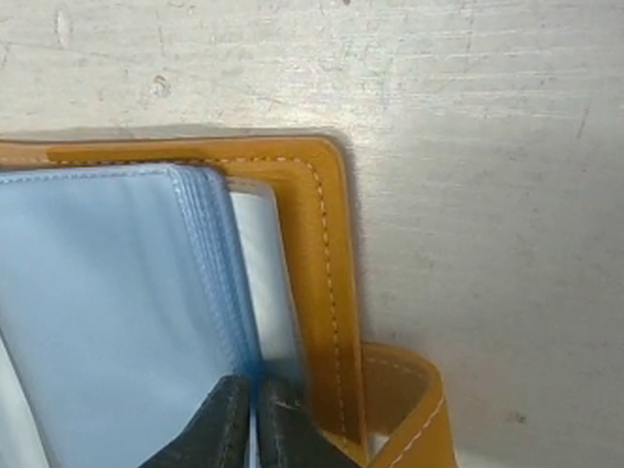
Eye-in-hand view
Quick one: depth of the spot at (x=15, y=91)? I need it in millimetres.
145 mm
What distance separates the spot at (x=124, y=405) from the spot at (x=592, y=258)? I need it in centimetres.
10.4 cm
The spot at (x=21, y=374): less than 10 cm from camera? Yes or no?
no
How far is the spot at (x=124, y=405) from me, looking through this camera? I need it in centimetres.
16.5 cm
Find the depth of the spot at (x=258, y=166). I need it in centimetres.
13.0 cm
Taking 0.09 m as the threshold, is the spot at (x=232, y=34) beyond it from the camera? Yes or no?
yes
